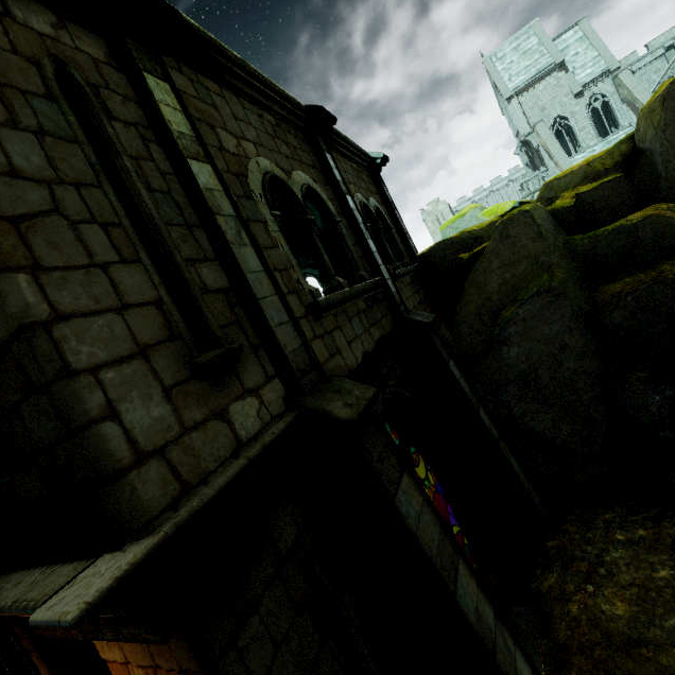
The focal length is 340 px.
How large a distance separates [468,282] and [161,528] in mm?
8052

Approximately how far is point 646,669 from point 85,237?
24.5 feet

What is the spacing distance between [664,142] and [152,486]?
37.6 ft

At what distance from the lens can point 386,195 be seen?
9.74m

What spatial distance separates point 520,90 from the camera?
34333 mm

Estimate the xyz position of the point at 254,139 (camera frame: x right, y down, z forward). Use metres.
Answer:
(-1.10, -2.62, 4.51)

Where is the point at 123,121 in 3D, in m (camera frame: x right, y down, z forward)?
(-1.81, -1.83, 2.88)

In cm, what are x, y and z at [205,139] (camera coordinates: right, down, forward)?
(-138, -208, 357)

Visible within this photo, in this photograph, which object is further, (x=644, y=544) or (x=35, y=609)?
(x=644, y=544)

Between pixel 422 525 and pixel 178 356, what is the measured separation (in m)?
2.82

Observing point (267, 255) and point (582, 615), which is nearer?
point (267, 255)

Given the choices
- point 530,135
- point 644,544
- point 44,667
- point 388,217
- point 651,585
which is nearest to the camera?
point 44,667

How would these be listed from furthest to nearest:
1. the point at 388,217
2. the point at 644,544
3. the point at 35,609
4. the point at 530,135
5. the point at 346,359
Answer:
the point at 530,135 → the point at 388,217 → the point at 644,544 → the point at 346,359 → the point at 35,609

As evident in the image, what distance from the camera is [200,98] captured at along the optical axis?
3799mm

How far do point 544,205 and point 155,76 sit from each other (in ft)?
31.4

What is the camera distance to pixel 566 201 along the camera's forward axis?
27.4 ft

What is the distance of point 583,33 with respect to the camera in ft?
108

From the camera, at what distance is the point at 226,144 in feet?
12.7

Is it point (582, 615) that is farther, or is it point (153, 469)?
point (582, 615)

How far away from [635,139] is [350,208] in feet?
26.3

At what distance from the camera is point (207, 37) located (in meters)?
3.94

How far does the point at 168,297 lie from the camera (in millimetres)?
2566

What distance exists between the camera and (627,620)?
15.3 ft
